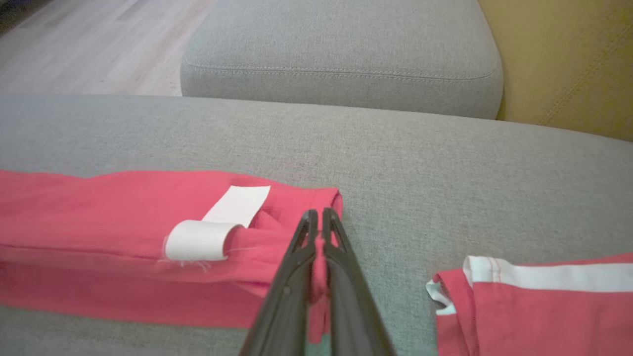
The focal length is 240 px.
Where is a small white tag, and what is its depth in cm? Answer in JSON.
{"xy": [196, 238], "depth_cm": 9.6}
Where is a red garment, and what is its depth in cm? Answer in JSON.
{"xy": [109, 247], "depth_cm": 10.4}
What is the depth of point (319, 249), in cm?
8.2
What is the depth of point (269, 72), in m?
0.38
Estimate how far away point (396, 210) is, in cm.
19.1
